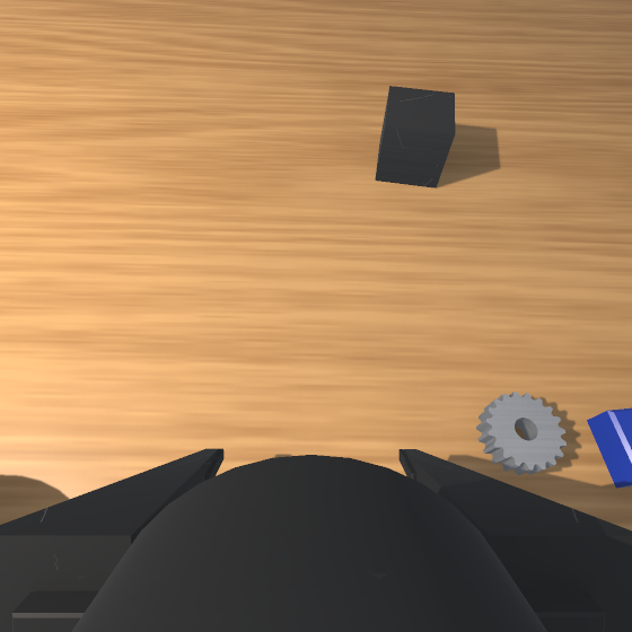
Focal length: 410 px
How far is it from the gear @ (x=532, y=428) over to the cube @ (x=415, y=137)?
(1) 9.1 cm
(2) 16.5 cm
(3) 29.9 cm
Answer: (2)
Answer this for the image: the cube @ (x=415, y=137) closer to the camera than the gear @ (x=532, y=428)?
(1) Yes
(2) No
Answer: (2)
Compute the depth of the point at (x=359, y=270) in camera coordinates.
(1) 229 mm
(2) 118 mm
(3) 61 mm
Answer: (1)
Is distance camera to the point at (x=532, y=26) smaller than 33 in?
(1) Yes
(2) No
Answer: (1)
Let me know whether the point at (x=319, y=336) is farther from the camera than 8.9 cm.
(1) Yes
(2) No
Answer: (1)
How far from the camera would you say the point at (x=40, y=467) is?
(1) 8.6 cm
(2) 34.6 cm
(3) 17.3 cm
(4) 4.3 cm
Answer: (3)
